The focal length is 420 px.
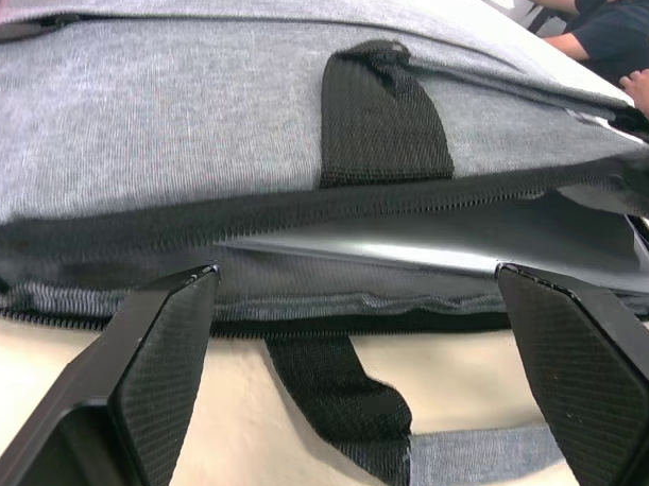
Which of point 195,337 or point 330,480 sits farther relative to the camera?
point 330,480

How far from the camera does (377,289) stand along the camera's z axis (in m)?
0.160

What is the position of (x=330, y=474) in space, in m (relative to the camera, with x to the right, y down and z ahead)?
(0.002, 0.072, 0.128)

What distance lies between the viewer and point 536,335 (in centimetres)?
8.4

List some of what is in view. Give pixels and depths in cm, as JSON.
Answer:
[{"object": "laptop", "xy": [434, 250], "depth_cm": 16.4}]

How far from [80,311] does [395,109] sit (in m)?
0.112

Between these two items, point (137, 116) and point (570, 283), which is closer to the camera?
point (570, 283)

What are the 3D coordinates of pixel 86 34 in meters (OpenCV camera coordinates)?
(-0.081, -0.071, 0.139)

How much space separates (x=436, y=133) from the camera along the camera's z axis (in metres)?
0.126

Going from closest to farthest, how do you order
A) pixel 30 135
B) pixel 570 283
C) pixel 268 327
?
pixel 570 283 → pixel 30 135 → pixel 268 327

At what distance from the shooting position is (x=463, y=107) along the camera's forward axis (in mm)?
144

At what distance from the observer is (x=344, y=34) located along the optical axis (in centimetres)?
15.7

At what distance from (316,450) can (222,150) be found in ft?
0.314

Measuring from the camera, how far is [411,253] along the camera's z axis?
0.162 meters

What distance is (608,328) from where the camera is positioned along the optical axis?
66 mm

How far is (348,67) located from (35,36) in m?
0.106

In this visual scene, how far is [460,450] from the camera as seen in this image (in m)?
0.141

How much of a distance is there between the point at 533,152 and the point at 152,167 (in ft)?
0.385
